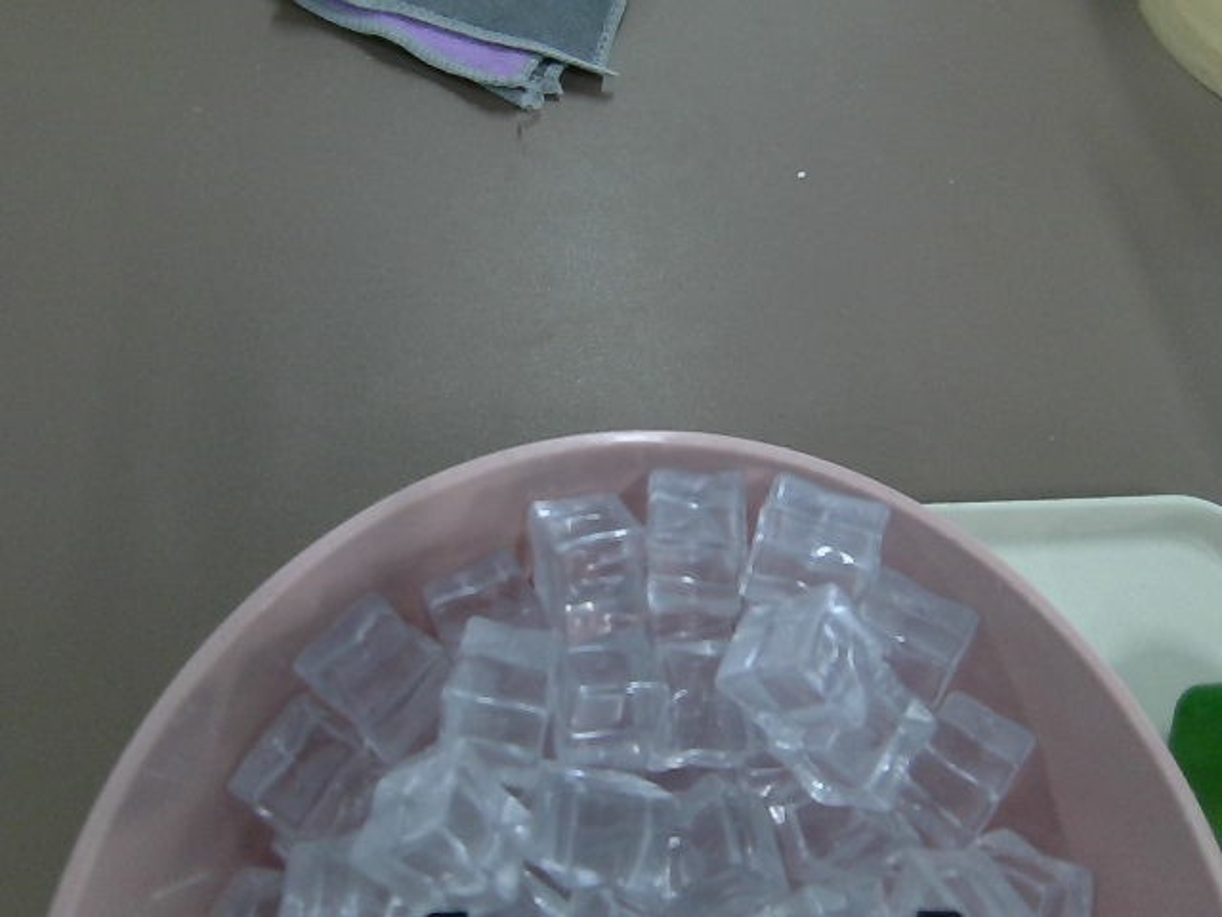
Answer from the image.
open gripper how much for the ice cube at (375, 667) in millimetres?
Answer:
28
